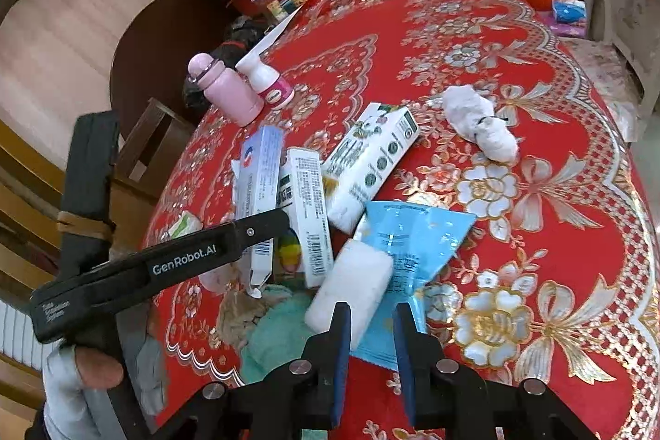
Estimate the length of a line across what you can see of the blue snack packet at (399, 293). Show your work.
Real size ≈ 10.8 cm
Endpoints: (381, 366), (423, 204)
Size in the image = √((423 − 381)² + (366 − 204)²) = 167 px
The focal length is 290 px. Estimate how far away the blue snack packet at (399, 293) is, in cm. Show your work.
Distance from the camera = focal length × real size ÷ size in the image = 290 × 10.8 ÷ 167 = 18.8 cm
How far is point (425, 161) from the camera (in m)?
0.237
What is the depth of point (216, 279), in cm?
26.8
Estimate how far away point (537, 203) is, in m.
0.177
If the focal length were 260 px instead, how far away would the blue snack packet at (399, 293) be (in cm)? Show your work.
Distance from the camera = focal length × real size ÷ size in the image = 260 × 10.8 ÷ 167 = 16.8 cm
